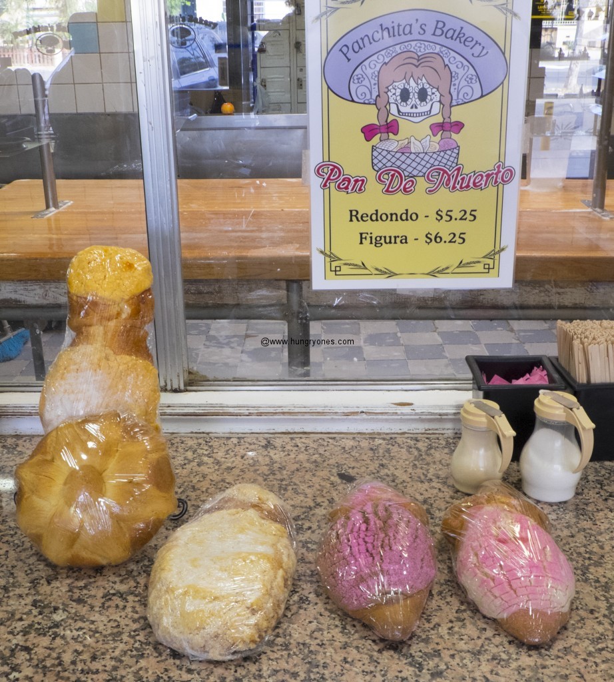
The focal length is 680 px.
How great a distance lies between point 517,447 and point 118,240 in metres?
0.72

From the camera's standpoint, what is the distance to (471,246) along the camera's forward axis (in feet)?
3.57

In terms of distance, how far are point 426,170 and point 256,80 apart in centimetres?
29

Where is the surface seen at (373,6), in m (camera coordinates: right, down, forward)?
(0.10, -0.48, 0.97)

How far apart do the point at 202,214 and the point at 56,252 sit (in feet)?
0.88

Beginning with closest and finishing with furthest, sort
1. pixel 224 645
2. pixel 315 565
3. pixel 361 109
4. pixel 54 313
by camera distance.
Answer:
pixel 224 645 → pixel 315 565 → pixel 361 109 → pixel 54 313

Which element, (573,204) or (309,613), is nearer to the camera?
(309,613)

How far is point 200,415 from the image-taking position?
3.76 feet

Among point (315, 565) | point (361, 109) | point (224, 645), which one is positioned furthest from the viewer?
point (361, 109)

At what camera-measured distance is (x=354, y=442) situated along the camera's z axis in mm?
1117

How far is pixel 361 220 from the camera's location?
107cm

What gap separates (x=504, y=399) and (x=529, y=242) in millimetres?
276

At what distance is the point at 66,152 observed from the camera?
1.11 metres

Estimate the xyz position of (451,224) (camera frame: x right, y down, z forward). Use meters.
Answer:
(0.23, -0.18, 1.07)

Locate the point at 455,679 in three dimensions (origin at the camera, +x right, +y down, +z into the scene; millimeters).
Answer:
(143, 326, 656)

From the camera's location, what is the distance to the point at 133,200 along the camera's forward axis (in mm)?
1101

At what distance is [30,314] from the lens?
4.02ft

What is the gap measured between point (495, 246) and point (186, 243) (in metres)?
0.50

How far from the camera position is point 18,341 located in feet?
4.09

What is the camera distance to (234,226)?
1.12m

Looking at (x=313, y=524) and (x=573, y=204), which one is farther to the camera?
(x=573, y=204)

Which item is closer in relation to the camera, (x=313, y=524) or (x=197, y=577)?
(x=197, y=577)

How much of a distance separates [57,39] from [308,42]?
397mm
